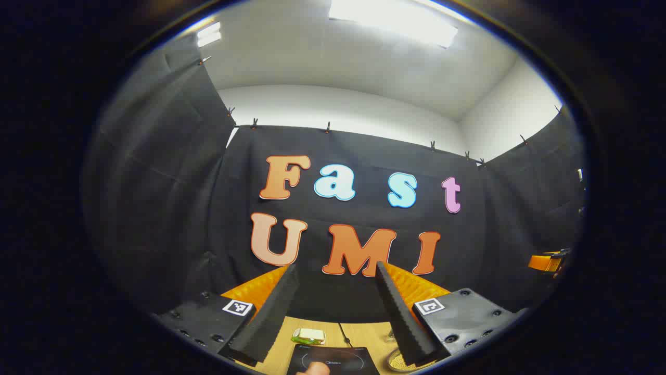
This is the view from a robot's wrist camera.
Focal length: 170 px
How long would a straight line from the spot at pixel column 430, row 108 to the spot at pixel column 245, row 299 be?
(A) 3.12 m
(B) 1.75 m
Answer: A
Range to the spot at pixel column 235, row 212?
(A) 1.58 m
(B) 0.81 m
Answer: B
Identify whichever of the spot at pixel column 430, row 108 and the spot at pixel column 245, row 299 lies farther from the camera.
(A) the spot at pixel column 245, row 299
(B) the spot at pixel column 430, row 108
Answer: B
